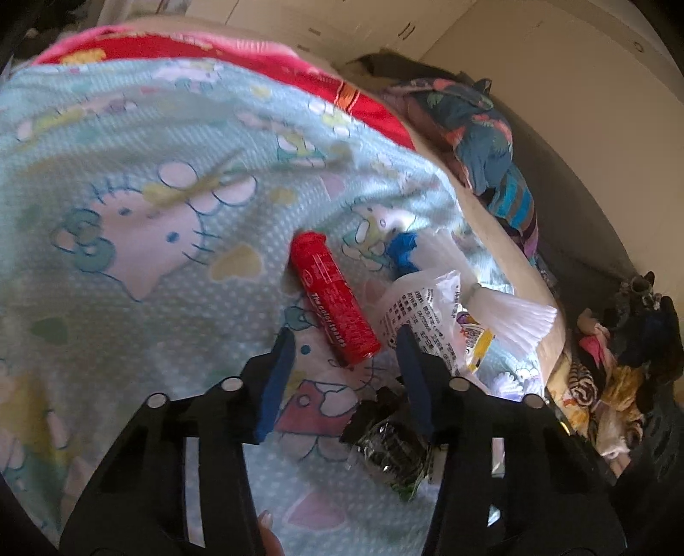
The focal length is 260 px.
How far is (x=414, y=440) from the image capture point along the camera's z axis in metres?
0.13

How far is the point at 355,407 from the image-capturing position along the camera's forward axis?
0.14m

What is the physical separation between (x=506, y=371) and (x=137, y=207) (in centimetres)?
44.2

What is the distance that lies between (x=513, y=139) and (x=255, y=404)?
2131 millimetres

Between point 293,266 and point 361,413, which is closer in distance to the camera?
point 361,413

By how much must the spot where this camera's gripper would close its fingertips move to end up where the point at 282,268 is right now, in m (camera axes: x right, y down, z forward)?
(-0.036, -0.037, 0.027)

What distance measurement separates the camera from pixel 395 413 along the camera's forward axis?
137 mm

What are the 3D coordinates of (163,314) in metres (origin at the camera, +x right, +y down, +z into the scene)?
(-0.097, 0.023, 0.118)

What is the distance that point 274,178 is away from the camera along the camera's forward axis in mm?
190

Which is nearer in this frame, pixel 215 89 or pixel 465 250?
pixel 215 89

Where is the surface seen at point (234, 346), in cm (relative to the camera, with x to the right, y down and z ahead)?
(-5.8, 4.0, 13.0)

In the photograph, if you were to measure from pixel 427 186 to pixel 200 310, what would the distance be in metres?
0.46

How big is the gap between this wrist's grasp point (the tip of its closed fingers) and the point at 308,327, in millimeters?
48

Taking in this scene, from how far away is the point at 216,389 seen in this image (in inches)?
2.85

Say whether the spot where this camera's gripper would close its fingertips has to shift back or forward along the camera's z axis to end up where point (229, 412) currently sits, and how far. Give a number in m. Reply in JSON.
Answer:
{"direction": "back", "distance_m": 0.066}

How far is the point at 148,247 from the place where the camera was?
12.4cm

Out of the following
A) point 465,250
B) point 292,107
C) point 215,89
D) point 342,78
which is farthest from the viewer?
point 342,78

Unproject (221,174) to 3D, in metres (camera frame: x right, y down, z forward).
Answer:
(-0.093, -0.076, 0.179)

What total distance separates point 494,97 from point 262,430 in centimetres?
254.2

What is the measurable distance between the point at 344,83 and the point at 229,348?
63.7 cm

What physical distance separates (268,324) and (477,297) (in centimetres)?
15.9

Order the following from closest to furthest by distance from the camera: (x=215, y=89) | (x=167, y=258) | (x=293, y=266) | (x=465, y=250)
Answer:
1. (x=167, y=258)
2. (x=293, y=266)
3. (x=215, y=89)
4. (x=465, y=250)

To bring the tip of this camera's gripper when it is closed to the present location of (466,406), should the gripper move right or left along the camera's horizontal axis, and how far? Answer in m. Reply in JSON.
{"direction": "right", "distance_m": 0.037}

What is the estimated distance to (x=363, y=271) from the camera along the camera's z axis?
0.24 m

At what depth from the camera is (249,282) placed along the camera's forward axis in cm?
14.8

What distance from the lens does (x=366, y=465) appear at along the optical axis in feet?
0.39

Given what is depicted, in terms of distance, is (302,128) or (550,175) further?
(550,175)
